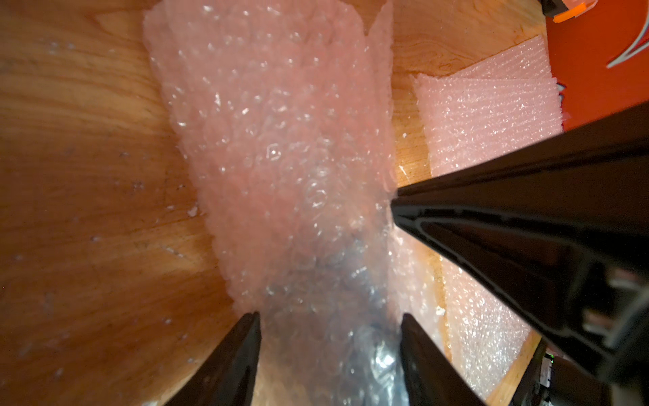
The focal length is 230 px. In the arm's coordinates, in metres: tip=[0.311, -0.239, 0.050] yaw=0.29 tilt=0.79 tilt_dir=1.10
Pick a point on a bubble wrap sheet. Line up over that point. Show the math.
Bubble wrap sheet: at (242, 58)
Going straight down, the gripper lands at: (295, 301)
Gap right in the image ≈ -0.033 m
Gap up in the image ≈ 0.106 m
Image right, in the arm's axes = (cos(yaw), sin(yaw)) = (cos(0.29), sin(0.29)) = (0.958, 0.286)
Image up, in the arm's axes = (-sin(yaw), cos(yaw)) = (-0.286, 0.958)
Move = gap right * image right + gap up * image up = -0.033 * (0.958, 0.286) + 0.106 * (-0.286, 0.958) = (-0.062, 0.092) m
Goal = tip + move = (0.311, -0.239) + (-0.062, 0.092) = (0.249, -0.147) m
Length of the move = sqrt((-0.062)^2 + 0.092^2) = 0.111 m
Lined up before the move (within 0.02 m)? 0.111 >= 0.02, so no
